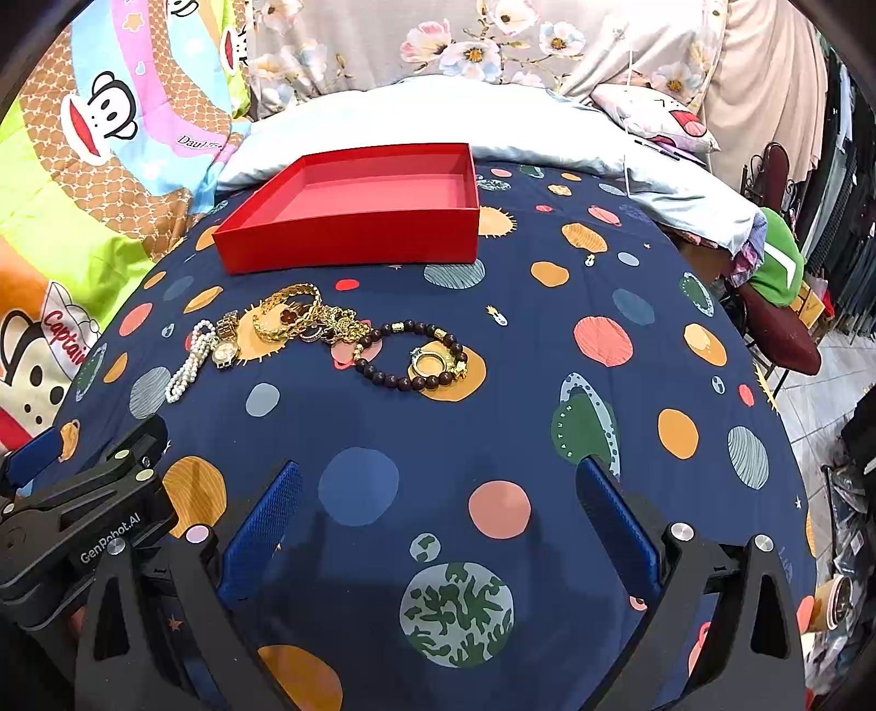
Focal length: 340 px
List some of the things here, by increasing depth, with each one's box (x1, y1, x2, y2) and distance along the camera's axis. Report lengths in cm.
- gold wristwatch: [212, 311, 239, 369]; 21.0 cm
- white pearl bracelet: [165, 320, 218, 403]; 21.2 cm
- gold bracelet: [252, 283, 322, 342]; 23.3 cm
- red box: [214, 143, 479, 275]; 35.4 cm

